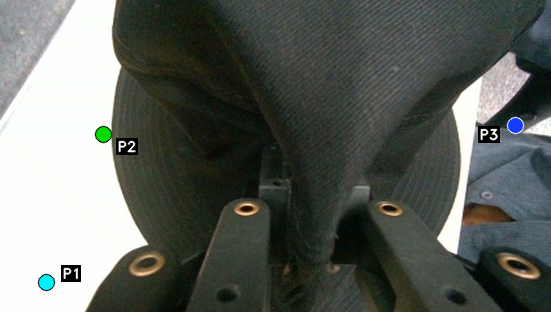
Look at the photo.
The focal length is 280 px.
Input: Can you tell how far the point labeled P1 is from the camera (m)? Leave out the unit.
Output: 0.332
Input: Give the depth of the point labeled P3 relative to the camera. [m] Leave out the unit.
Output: 0.524
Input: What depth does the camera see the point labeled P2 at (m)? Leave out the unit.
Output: 0.376
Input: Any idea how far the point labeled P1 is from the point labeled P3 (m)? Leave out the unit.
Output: 0.774
